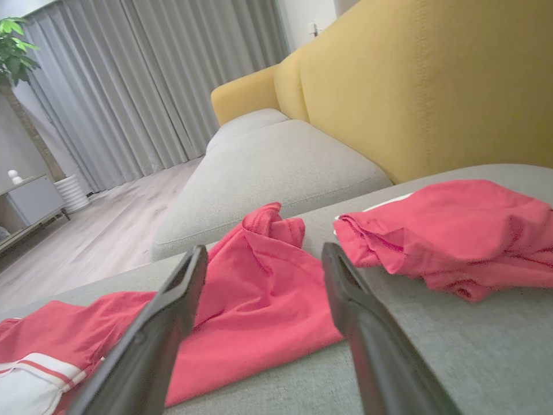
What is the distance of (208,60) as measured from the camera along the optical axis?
10.864ft

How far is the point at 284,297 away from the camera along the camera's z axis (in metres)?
0.243

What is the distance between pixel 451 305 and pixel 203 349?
19.0cm

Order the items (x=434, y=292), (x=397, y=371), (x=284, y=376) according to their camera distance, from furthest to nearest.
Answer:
(x=434, y=292)
(x=284, y=376)
(x=397, y=371)

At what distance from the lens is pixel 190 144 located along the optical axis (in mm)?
3604

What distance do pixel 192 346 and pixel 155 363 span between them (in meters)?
0.183

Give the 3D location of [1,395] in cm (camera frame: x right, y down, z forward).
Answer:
(-22.3, 15.2, 19.6)

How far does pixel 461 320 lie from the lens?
0.192 meters

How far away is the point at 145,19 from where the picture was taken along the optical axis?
3101mm

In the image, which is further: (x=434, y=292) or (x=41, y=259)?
(x=41, y=259)

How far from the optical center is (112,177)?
3637 millimetres

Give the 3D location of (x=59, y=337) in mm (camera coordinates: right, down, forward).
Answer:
(-206, 122, 244)

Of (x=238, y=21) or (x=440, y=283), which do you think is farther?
(x=238, y=21)

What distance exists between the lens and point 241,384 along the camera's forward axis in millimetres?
187

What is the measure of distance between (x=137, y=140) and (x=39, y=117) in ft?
3.630

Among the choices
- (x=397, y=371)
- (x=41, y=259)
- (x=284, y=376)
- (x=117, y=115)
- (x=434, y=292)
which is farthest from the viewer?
(x=117, y=115)

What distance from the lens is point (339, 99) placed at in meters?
0.902

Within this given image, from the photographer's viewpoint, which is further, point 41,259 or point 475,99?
point 41,259

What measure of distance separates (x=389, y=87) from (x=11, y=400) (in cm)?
67.9

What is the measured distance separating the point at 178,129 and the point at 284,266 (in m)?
3.640

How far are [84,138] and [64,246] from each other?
204.7 centimetres

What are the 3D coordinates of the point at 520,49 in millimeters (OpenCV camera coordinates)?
(384, -248, 467)

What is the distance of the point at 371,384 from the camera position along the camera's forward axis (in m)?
0.063
